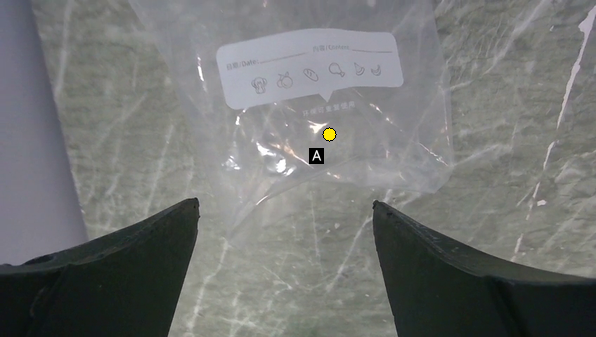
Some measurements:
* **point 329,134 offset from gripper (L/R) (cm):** 3.7 to the right
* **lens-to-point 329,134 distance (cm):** 30.2
